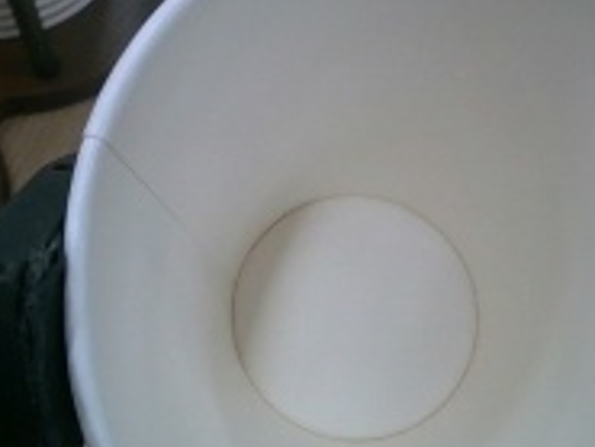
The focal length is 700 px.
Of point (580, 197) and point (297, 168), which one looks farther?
point (297, 168)

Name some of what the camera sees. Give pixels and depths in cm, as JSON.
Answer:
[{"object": "cup", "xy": [377, 278], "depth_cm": 13.2}]

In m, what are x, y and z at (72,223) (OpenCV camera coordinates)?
(-0.023, 0.000, 0.072)

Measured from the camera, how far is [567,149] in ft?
0.295

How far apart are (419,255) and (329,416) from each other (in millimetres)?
34

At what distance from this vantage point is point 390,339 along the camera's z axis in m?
0.128

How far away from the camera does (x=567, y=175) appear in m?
0.091

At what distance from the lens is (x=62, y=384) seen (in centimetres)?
7.3

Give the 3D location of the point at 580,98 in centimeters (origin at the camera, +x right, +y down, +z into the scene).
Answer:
(3.5, -1.6, 8.6)

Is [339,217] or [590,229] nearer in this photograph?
[590,229]

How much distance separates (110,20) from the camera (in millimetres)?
216

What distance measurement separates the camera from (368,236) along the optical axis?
0.135 metres

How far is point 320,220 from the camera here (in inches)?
5.40

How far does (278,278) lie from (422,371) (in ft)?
0.104

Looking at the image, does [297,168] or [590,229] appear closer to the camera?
[590,229]

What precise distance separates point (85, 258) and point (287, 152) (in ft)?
0.153

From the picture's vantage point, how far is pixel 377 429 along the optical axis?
0.400 feet
